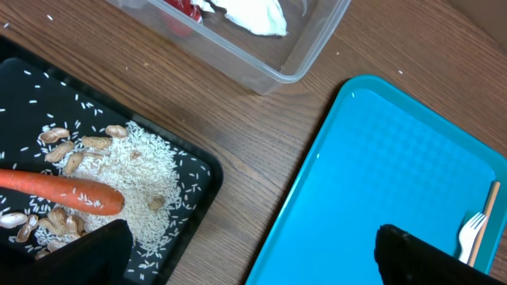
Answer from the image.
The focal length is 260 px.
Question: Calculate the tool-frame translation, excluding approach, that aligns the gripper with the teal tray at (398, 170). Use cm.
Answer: right: 19.8 centimeters, down: 11.6 centimeters

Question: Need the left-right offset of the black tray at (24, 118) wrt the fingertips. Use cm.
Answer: left: 24.1 centimeters

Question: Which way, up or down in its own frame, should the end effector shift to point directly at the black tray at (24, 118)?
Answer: down

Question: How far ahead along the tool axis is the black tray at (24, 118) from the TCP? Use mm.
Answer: 179 millimeters

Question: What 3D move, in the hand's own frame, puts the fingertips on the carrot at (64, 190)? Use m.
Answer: left: 0.187 meters, down: 0.080 meters, forward: 0.133 meters

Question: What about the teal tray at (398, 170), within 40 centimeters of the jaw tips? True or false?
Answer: true

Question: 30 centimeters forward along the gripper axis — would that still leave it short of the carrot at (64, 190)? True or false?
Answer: false

